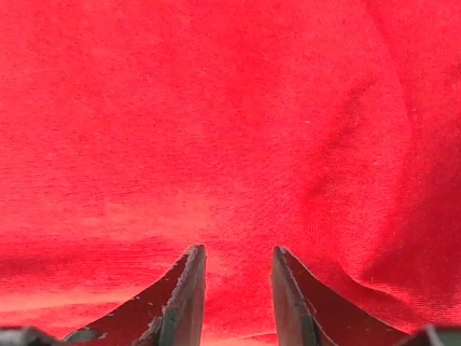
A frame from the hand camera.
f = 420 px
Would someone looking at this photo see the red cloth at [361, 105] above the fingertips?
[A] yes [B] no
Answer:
A
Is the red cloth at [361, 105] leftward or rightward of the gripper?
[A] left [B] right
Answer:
B
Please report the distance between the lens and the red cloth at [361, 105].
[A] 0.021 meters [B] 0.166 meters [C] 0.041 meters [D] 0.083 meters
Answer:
B
